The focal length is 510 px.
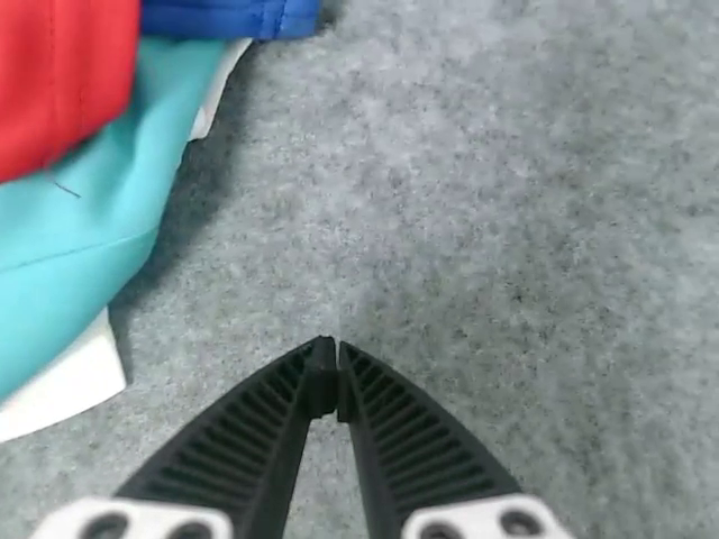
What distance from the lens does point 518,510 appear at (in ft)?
0.246

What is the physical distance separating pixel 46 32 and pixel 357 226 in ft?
0.289

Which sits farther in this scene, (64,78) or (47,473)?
(47,473)

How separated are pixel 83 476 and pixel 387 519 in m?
0.114

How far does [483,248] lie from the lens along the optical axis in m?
0.151

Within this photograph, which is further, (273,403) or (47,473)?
(47,473)

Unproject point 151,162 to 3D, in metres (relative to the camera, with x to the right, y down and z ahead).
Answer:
(-0.056, -0.027, 0.129)

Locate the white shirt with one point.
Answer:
(56, 393)

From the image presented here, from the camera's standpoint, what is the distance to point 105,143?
124mm

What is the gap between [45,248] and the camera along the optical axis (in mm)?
120

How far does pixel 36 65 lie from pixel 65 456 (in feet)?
0.361

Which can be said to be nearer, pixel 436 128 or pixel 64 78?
pixel 64 78

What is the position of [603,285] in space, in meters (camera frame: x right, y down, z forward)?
(0.067, 0.005, 0.147)

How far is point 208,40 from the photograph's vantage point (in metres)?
0.146

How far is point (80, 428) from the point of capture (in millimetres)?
150

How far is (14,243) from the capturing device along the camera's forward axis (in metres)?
0.118

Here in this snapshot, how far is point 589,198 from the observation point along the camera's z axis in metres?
0.151

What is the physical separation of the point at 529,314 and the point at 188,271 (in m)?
0.103
